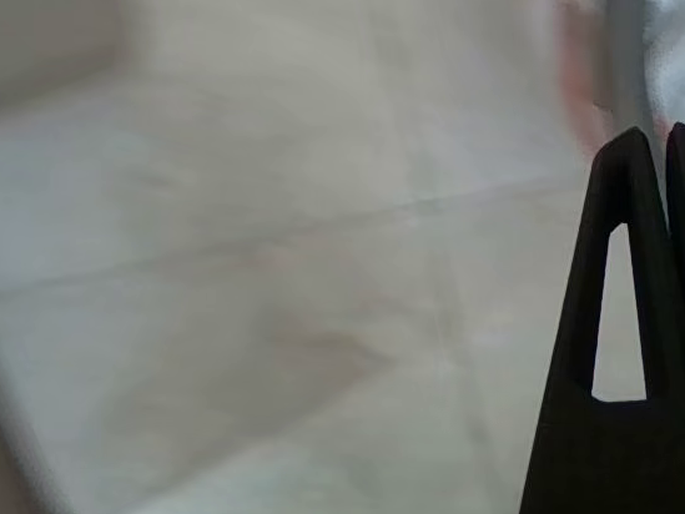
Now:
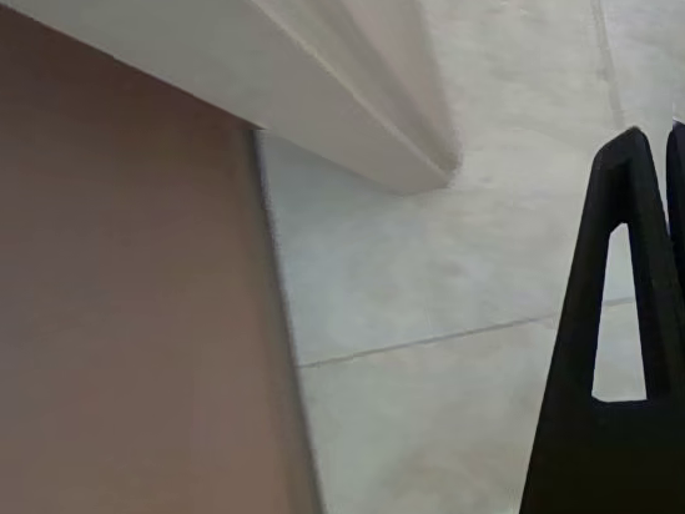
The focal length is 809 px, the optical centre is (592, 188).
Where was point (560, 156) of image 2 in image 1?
[289, 31]
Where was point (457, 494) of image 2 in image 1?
[192, 431]
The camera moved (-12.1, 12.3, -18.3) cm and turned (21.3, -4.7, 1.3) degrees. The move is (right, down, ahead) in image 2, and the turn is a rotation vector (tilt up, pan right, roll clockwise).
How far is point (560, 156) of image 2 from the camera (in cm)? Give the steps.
In image 1: (289, 31)
Lens distortion: small
Corrected for the turn = (289, 31) rotated by (-21.3, 4.7, -1.3) degrees = (363, 342)
Parallax in x = 363 - 560 = -197 px
Pixels from centre = 363 - 592 = -229 px
Depth = (focal length * move right - pixels from centre * move ahead) / parallax = (809 * (-12.1) - (-229) * (-18.3)) / (-197) = (-9788.9 - 4190.7) / (-197) = -13979.6 / (-197) = 71.0 cm
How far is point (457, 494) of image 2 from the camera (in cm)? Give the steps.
In image 1: (192, 431)
Lens distortion: small
Corrected for the turn = (192, 431) rotated by (-21.3, 4.7, -1.3) degrees = (208, 811)
Parallax in y = 811 - 494 = 317 px
Pixels from centre = 811 - 188 = 623 px
Depth = (focal length * move down - pixels from centre * move ahead) / parallax = (809 * 12.3 - 623 * (-18.3)) / 317 = (9950.7 - (-11400.9)) / 317 = 21351.6 / 317 = 67.4 cm
